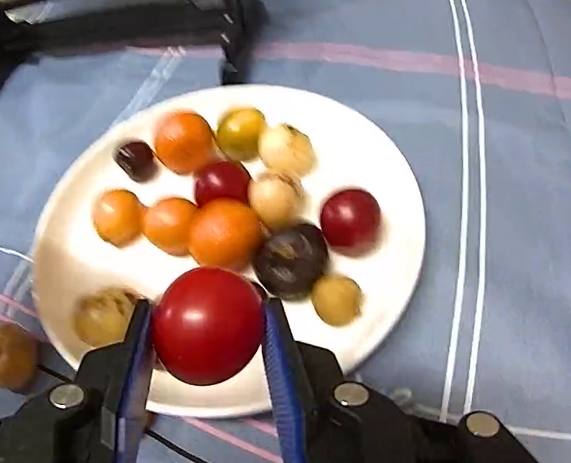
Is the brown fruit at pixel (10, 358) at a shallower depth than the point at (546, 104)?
Yes.
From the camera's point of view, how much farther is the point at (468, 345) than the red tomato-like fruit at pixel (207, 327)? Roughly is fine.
13 centimetres.
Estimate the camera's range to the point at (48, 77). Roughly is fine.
45 centimetres.
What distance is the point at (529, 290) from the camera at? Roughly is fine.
24 centimetres.
